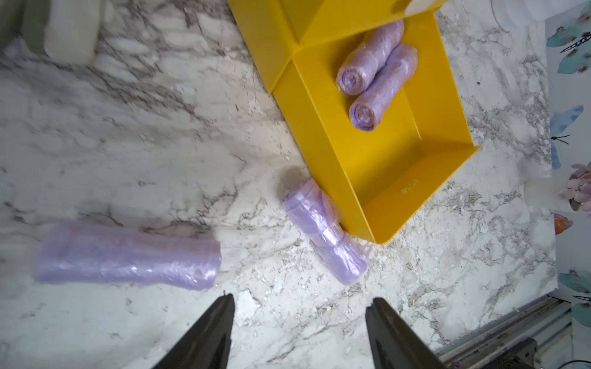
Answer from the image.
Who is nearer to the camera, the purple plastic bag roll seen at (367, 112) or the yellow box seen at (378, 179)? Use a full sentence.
In the comparison between the purple plastic bag roll seen at (367, 112) and the yellow box seen at (378, 179), the closer to the camera is the purple plastic bag roll.

